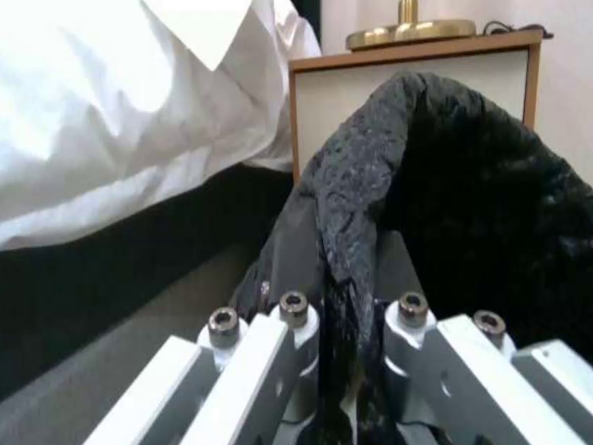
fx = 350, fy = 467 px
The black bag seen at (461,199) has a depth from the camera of 18.9 centimeters.
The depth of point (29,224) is 32.3 centimeters.
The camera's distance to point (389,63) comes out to 53.7 centimeters.
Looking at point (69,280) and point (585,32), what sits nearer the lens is point (69,280).
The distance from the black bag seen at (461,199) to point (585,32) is 70.3 centimeters.
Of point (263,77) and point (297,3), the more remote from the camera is point (297,3).
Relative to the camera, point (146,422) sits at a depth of 6.6 centimeters.
